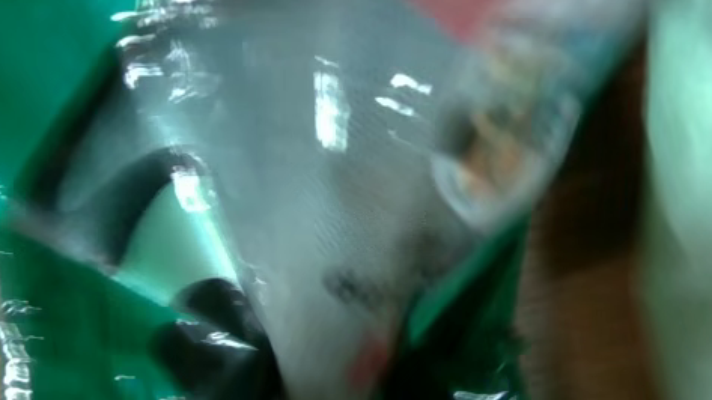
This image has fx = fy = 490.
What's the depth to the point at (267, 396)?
79 mm

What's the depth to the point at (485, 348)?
110 mm

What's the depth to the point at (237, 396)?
70 mm

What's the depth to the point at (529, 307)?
111 mm

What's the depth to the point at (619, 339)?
114 mm

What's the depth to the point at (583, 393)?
117 mm

